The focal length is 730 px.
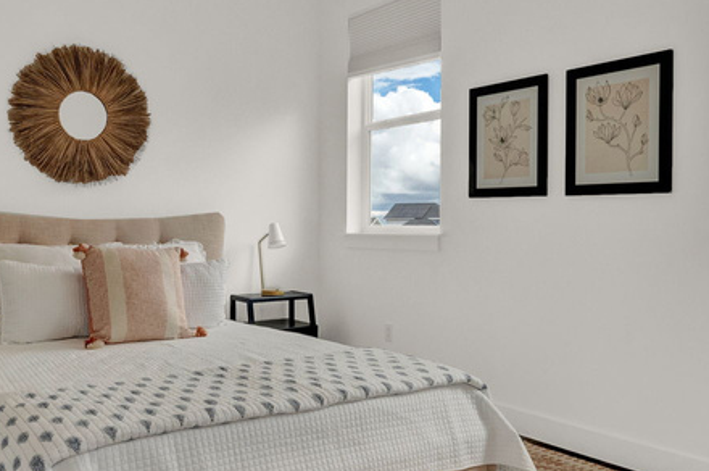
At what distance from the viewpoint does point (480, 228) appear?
387cm

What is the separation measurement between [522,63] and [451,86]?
0.49 meters

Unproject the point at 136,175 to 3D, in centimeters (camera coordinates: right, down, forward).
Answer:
(-128, -35, 417)

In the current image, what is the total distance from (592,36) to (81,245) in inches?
102

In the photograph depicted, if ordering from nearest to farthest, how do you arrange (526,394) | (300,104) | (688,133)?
(688,133), (526,394), (300,104)

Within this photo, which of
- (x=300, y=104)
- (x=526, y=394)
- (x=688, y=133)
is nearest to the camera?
(x=688, y=133)

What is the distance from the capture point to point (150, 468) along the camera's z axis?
1.87 metres

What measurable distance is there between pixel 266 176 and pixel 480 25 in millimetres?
1672

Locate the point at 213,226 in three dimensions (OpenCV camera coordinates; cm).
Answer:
(-85, -5, 431)

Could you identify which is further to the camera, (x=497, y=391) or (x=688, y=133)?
(x=497, y=391)

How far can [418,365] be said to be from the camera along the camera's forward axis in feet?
8.78

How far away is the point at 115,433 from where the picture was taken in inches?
71.9

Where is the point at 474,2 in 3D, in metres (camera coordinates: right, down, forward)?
(0.62, -1.22, 3.90)

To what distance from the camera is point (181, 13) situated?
436cm

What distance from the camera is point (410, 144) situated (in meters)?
4.54

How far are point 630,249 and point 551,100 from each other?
2.63 feet

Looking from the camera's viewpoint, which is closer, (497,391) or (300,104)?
(497,391)

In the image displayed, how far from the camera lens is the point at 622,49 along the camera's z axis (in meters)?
3.23

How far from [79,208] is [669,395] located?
3.05 m

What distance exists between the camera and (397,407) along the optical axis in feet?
7.94

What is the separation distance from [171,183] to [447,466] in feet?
8.31

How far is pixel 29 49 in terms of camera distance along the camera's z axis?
379 cm
